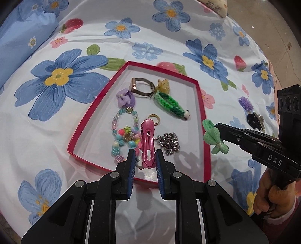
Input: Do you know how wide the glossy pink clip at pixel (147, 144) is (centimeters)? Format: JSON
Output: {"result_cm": 1.4}
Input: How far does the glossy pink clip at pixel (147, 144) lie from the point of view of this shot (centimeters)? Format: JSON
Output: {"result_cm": 12.6}
